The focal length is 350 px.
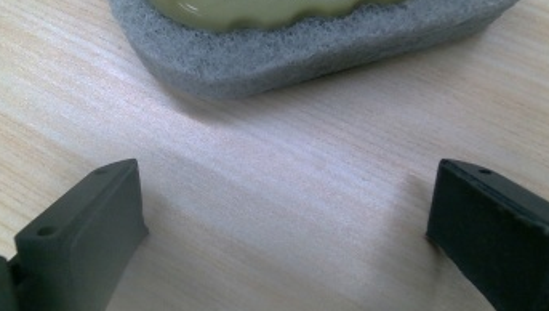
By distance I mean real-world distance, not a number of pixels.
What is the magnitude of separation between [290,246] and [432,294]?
43mm

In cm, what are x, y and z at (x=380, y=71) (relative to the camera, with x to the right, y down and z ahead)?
(3.5, -2.8, 11.9)

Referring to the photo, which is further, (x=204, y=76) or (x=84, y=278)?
(x=204, y=76)

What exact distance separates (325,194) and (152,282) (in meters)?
0.06

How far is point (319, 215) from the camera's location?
0.348 feet

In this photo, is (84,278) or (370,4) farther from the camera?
(370,4)

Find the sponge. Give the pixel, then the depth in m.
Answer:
(300, 37), 0.095 m

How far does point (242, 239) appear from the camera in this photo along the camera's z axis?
0.10m

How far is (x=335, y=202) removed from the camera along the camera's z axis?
0.352 feet

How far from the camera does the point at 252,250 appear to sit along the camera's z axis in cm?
10.2

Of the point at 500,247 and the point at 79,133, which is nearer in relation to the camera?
the point at 500,247

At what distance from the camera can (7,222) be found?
0.10 metres

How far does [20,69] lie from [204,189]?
0.248 ft

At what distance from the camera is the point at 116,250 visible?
0.244 ft

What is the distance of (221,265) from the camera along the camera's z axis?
10.1cm

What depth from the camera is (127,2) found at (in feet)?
0.32

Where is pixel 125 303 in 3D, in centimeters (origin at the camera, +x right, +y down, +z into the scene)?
(-4.2, 4.2, 9.6)

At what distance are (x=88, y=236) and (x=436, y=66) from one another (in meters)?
0.12
